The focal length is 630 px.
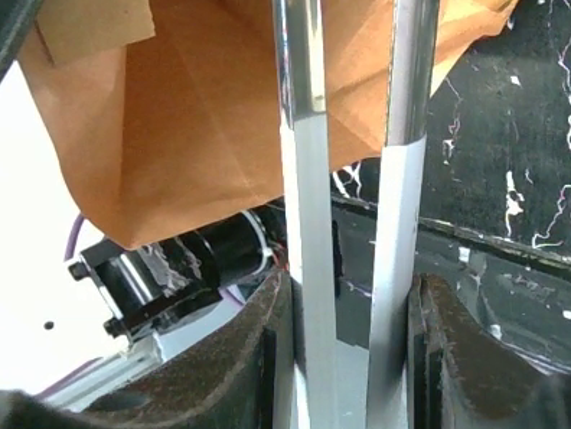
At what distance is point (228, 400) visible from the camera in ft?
0.254

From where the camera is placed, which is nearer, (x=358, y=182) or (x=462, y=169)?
(x=462, y=169)

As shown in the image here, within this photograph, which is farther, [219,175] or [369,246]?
[369,246]

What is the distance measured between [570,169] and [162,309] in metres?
0.288

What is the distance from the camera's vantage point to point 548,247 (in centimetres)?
33.8

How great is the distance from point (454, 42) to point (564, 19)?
0.054 metres

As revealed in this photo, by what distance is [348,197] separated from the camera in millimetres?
457

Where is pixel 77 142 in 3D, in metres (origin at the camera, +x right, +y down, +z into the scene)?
(-0.071, -0.025, 0.234)

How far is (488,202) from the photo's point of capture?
0.359 m

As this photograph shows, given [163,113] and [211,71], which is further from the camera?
[211,71]

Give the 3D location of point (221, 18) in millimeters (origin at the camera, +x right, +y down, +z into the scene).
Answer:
(-38, -121, 396)

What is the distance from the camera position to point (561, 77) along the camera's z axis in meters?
0.297

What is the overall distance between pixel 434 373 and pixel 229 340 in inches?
1.34

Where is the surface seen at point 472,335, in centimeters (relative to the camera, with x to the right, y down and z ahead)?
(3.1, 2.0, 9.9)

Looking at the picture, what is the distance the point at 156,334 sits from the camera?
1.552ft

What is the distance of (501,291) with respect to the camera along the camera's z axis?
0.380 metres

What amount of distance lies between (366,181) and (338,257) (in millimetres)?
81

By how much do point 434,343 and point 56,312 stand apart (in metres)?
0.403

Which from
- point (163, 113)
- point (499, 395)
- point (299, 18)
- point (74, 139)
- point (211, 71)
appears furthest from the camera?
point (211, 71)

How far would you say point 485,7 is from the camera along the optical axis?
0.284 m

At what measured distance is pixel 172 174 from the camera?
11.18 inches

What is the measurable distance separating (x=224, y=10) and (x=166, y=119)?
4.91 inches

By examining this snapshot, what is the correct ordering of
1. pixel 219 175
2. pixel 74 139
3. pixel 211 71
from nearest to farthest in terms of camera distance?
1. pixel 74 139
2. pixel 219 175
3. pixel 211 71
